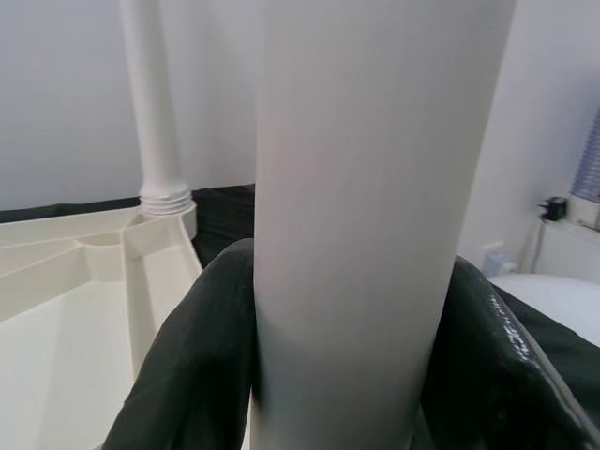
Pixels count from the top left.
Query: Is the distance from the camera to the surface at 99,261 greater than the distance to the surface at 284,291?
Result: yes
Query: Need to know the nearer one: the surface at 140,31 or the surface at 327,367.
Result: surface at 327,367
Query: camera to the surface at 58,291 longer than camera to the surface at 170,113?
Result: no
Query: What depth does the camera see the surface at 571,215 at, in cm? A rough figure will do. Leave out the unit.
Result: 92
